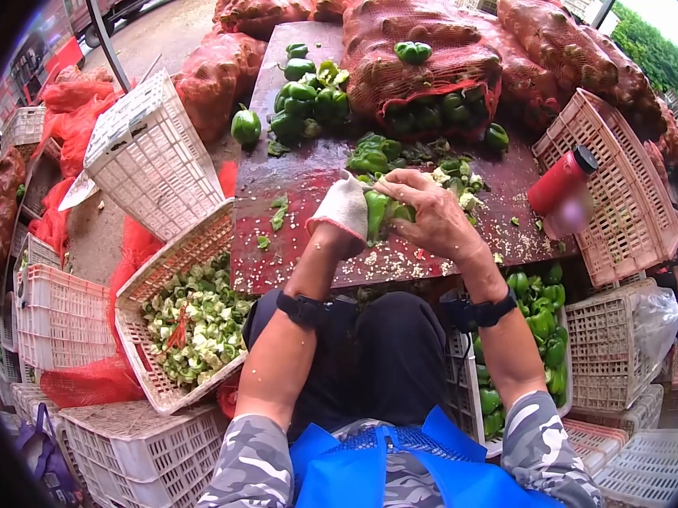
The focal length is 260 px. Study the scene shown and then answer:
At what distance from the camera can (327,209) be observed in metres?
0.35

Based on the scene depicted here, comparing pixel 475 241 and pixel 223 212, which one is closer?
pixel 475 241

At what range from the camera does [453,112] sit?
56.7cm

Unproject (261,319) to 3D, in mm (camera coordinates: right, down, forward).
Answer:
(-123, 103, 388)

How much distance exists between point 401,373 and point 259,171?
50.9cm

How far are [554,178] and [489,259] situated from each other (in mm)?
378

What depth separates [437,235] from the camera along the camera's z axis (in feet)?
1.00

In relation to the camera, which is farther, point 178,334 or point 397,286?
point 397,286

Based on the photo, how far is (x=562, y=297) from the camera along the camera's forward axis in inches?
19.58

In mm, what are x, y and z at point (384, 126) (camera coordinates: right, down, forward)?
(106, -310, 570)

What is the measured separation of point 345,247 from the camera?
36.3 centimetres

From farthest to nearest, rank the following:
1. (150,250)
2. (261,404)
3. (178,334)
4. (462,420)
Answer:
(150,250), (178,334), (462,420), (261,404)

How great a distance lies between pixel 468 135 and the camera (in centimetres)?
59.0

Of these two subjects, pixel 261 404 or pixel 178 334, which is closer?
pixel 261 404

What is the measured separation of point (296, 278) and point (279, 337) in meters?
0.08

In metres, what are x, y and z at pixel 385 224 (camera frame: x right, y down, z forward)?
(0.066, -0.041, 0.363)

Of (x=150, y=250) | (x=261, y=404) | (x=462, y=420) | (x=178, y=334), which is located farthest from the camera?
(x=150, y=250)

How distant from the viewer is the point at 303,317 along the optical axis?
1.070 ft

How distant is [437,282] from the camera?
0.77 m

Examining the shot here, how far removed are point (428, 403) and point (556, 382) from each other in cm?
45.6

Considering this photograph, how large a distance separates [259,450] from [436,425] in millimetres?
271

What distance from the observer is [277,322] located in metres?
0.32

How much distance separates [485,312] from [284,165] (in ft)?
1.67
